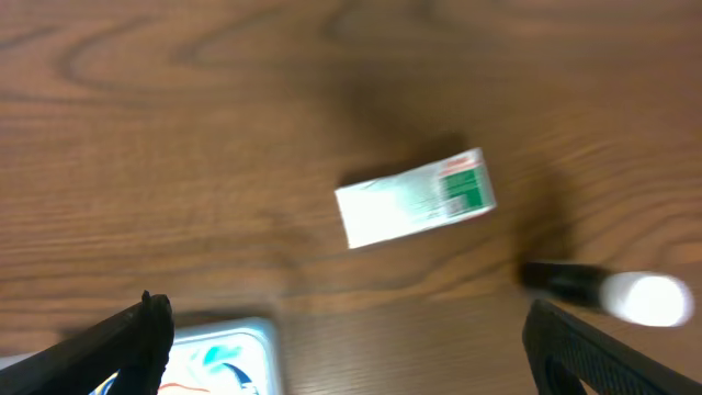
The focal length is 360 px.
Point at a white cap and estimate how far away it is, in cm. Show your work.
Location: (644, 296)
Opposite edges: (646, 272), (646, 325)
Size in the image = 325 - 272 = 53 px
Actual size ≈ 3.0 cm
Depth = focal length · actual size / size in the image = 360 · 3.0 / 53 = 20.4 cm
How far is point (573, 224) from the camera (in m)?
0.318
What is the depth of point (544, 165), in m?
0.325
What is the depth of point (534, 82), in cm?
33.6
